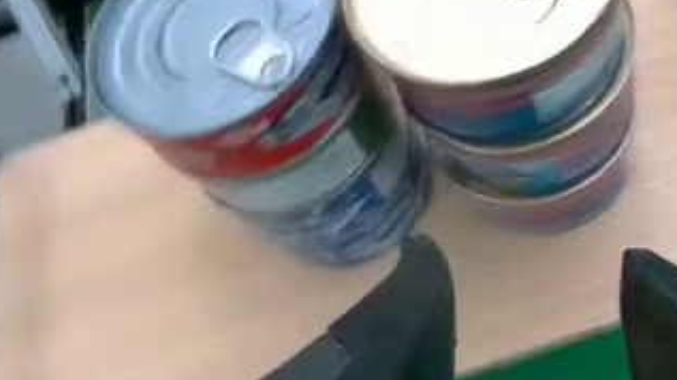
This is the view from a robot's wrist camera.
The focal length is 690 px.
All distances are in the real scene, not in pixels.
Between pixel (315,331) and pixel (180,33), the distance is 0.143 metres.
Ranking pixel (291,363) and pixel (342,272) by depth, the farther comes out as pixel (342,272).
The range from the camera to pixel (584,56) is 0.189 metres.
